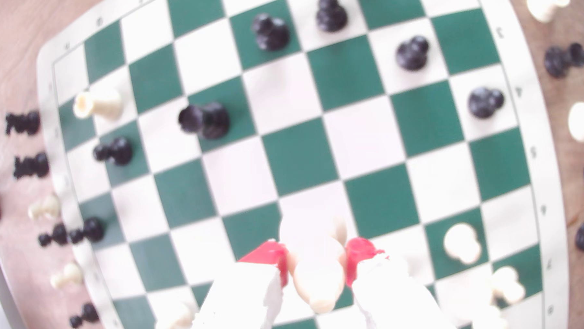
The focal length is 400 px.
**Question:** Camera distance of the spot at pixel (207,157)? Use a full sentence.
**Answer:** The spot at pixel (207,157) lies at roughly 23.1 cm from the camera.

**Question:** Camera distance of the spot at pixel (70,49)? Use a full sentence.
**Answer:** The spot at pixel (70,49) lies at roughly 24.4 cm from the camera.

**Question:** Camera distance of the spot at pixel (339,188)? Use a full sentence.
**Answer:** The spot at pixel (339,188) lies at roughly 22.0 cm from the camera.

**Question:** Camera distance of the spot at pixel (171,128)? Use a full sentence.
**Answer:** The spot at pixel (171,128) lies at roughly 23.4 cm from the camera.

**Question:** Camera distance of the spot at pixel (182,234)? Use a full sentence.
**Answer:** The spot at pixel (182,234) lies at roughly 23.8 cm from the camera.

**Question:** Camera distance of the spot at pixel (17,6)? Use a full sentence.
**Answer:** The spot at pixel (17,6) lies at roughly 25.6 cm from the camera.

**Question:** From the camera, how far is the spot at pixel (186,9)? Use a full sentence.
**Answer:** From the viewpoint of this photo, the spot at pixel (186,9) is 22.7 cm away.

